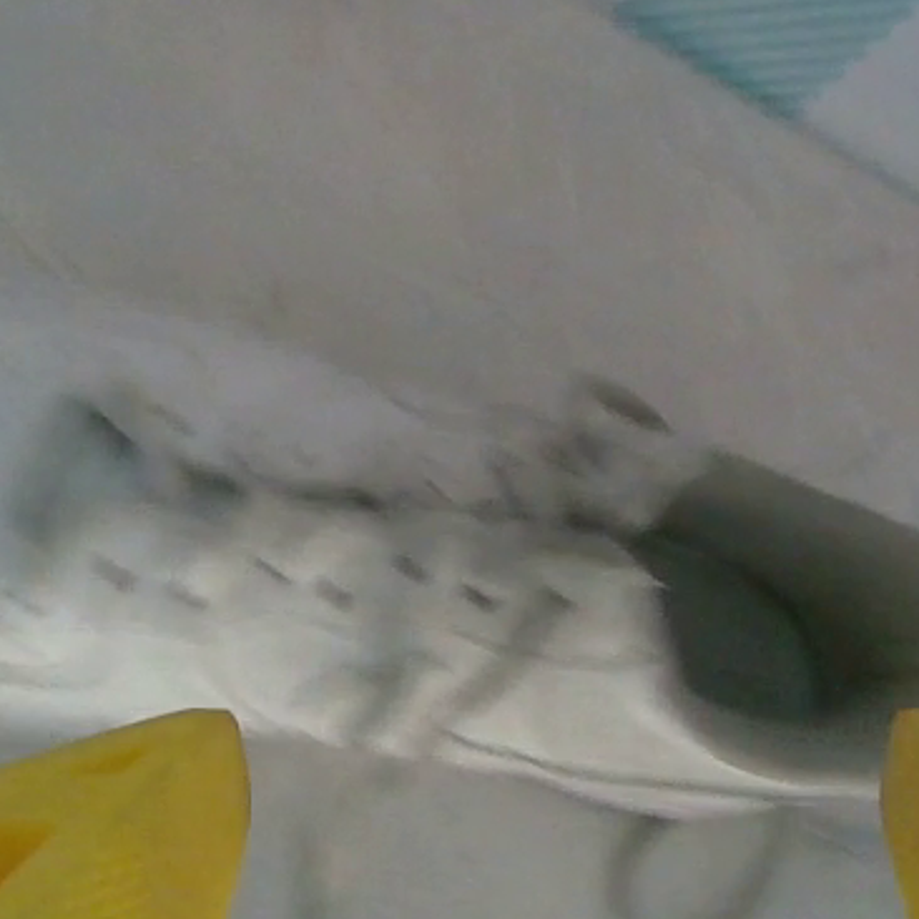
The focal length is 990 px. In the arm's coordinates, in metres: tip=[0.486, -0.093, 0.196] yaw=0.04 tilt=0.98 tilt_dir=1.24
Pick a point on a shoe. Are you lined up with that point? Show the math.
Shoe: pixel (61, 513)
Where the gripper would land if lowered straight down: (216, 813)
Error right in the image ~ -0.046 m
Error up in the image ~ 0.046 m
Image right, in the arm's axes = (cos(yaw), sin(yaw)) = (cos(0.04), sin(0.04)) = (0.999, 0.040)
Image up, in the arm's axes = (-sin(yaw), cos(yaw)) = (-0.040, 0.999)
Move = error right * image right + error up * image up = -0.046 * (0.999, 0.040) + 0.046 * (-0.040, 0.999) = (-0.048, 0.044) m
Goal = tip + move = (0.486, -0.093) + (-0.048, 0.044) = (0.438, -0.049) m
Distance to move = sqrt((-0.048)**2 + 0.044**2) = 0.065 m
Lined up (within 0.02 m)? 0.065 >= 0.02, so no
